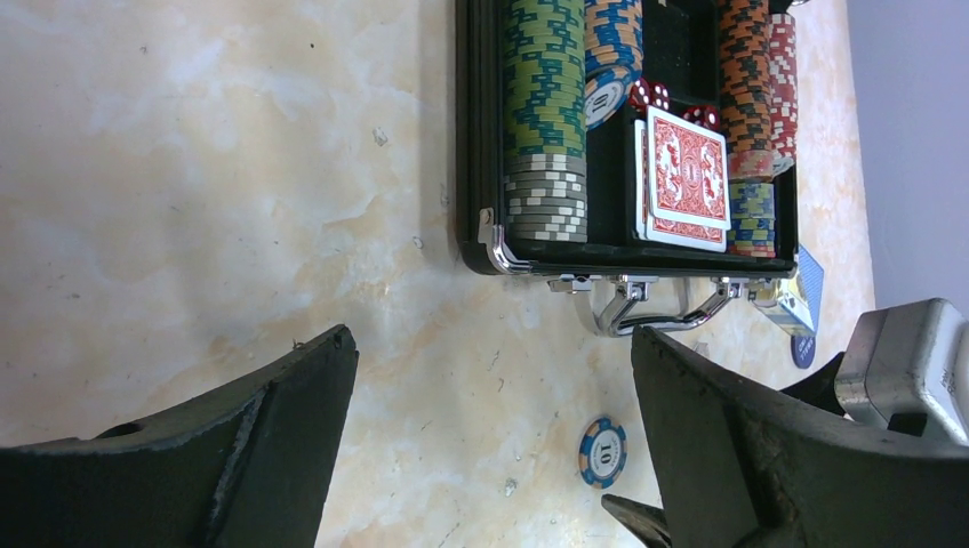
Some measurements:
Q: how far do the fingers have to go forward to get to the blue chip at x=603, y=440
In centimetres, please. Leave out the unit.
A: 2.9
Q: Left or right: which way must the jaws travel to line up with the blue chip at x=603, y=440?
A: right
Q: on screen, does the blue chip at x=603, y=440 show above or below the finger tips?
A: below
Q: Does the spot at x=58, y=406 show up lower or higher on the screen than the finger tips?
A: lower
